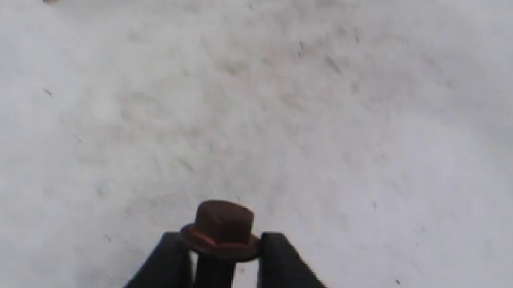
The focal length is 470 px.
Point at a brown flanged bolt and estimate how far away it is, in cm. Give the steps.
Pixel: (220, 235)
Opposite edges: (194, 223), (255, 237)
Span in the image = √((255 - 194)² + (237 - 223)²) = 63 px
Actual span ≈ 1.5 cm
Depth = focal length × actual span / span in the image = 470 × 1.5 / 63 = 11.2 cm
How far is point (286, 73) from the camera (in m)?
0.327
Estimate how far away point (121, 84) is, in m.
0.299
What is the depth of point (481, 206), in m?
0.299
